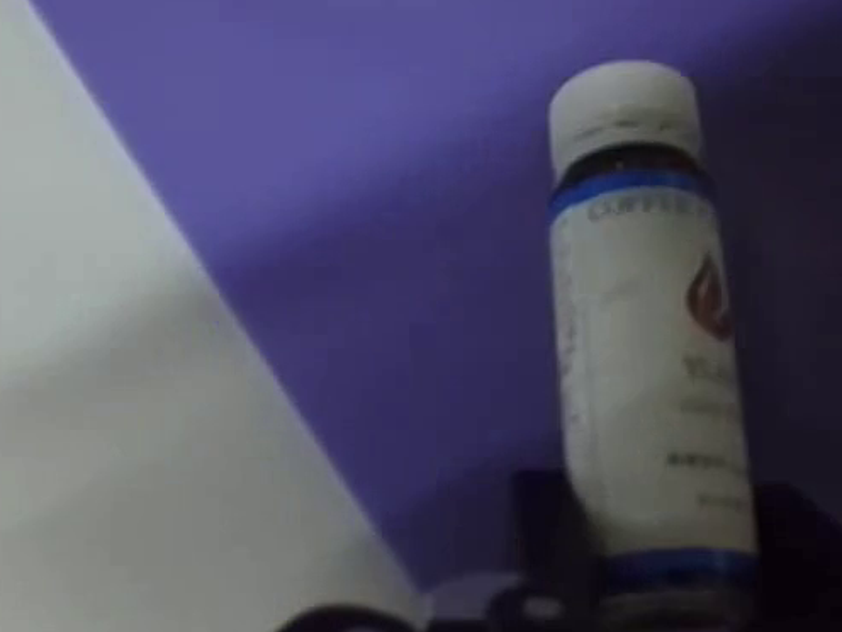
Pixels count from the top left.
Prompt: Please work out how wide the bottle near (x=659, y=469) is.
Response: I'd estimate 22 mm.

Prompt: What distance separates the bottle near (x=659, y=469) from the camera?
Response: Looks like 150 mm.

